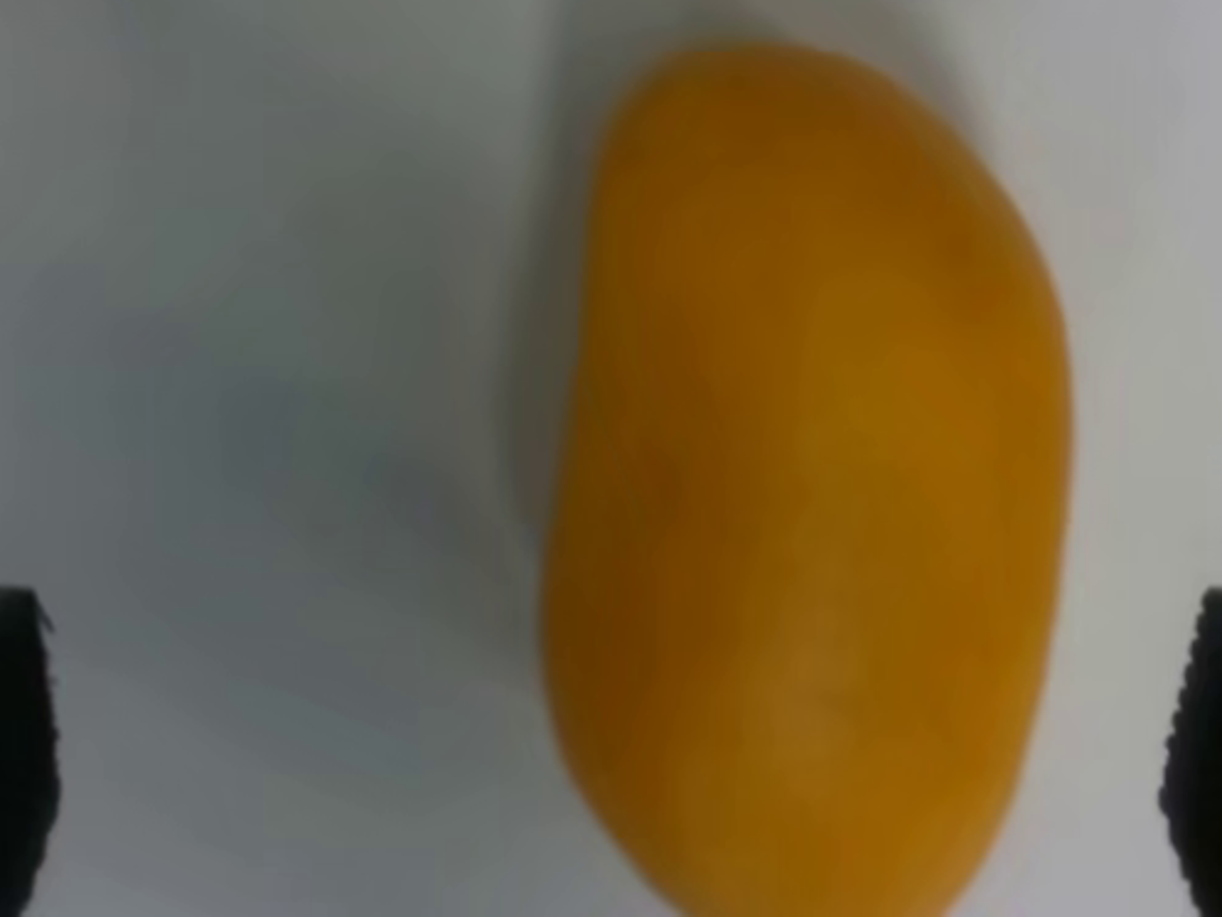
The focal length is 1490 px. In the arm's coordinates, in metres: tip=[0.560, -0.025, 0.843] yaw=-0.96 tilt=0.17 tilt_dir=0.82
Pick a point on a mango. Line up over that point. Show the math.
Mango: at (802, 473)
Spot straight below the gripper: (604, 470)
Error right in the picture ≈ 0.021 m
Error up in the picture ≈ 0.004 m
Picture right, in the arm's axes = (cos(yaw), sin(yaw)) = (cos(-0.96), sin(-0.96)) = (0.574, -0.819)
Picture up, in the arm's axes = (-sin(yaw), cos(yaw)) = (0.819, 0.574)
Move = error right × picture right + error up × picture up = 0.021 × (0.574, -0.819) + 0.004 × (0.819, 0.574) = (0.015, -0.015) m
Target = tip + move = (0.560, -0.025) + (0.015, -0.015) = (0.575, -0.040) m
Distance to move = √(0.015² + (-0.015)²) = 0.021 m
Lined up before moving (within 0.02 m)? 0.021 ≥ 0.02, so no
